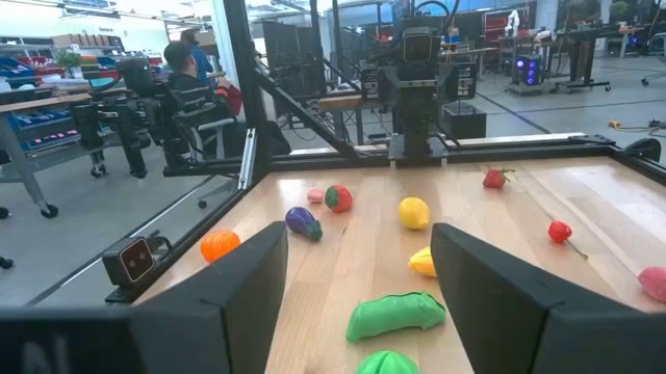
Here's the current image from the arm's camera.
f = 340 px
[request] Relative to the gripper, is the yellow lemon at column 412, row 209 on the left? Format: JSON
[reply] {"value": false}
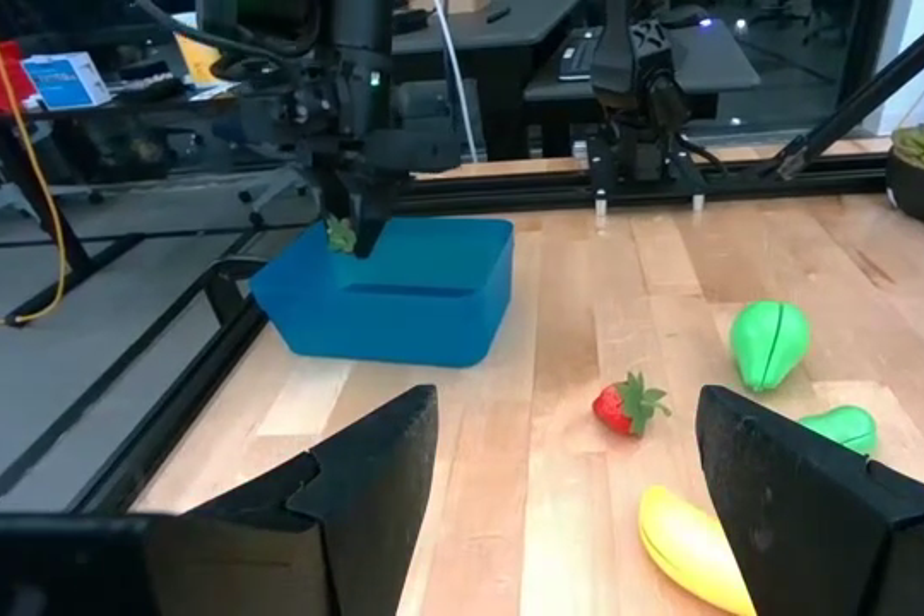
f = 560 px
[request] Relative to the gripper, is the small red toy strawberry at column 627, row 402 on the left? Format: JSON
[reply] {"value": false}
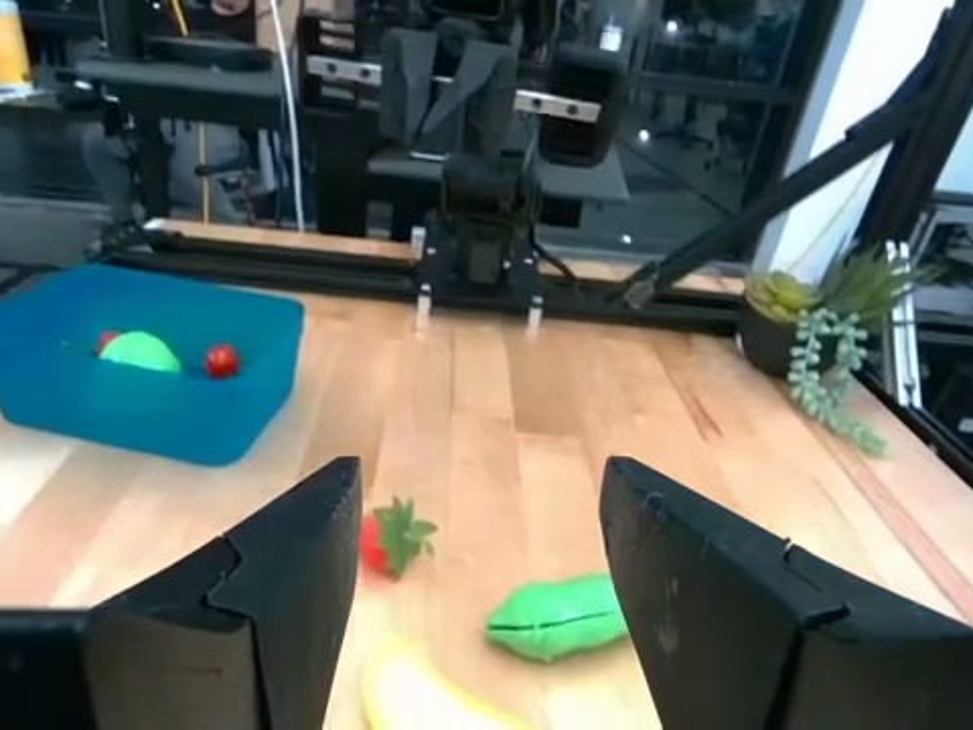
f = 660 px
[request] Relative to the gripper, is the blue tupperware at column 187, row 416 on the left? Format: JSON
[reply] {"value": true}
